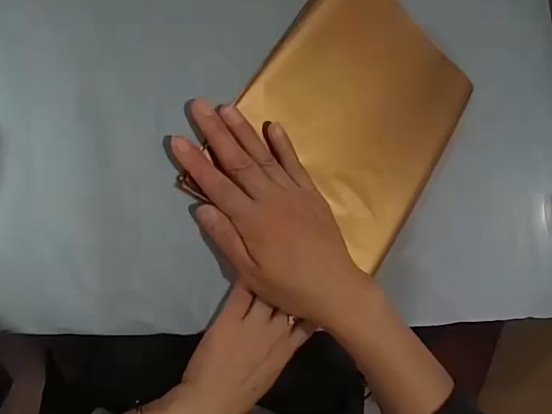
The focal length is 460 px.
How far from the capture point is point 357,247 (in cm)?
36.2

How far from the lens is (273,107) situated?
33.4 centimetres

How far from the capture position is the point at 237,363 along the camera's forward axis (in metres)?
0.32

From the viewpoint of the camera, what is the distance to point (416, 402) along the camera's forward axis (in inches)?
12.69

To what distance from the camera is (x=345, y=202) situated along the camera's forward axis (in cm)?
36.2

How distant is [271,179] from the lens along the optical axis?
0.31 m

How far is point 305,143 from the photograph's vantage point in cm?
34.3

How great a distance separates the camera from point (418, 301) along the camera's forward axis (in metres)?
0.42
